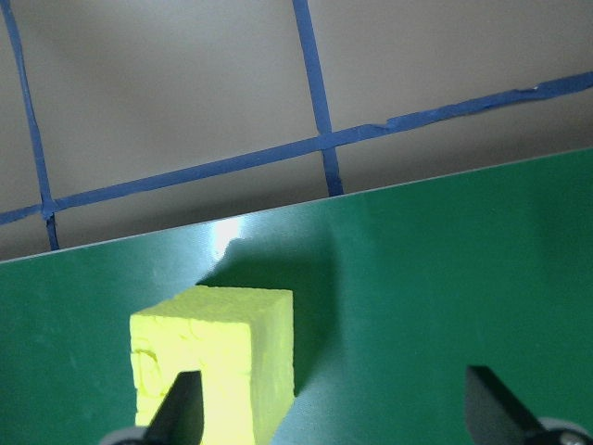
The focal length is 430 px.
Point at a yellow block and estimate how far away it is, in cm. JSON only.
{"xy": [227, 333], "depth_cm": 18.9}
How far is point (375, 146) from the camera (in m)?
0.285
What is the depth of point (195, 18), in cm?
31.4
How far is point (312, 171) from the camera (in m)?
0.298
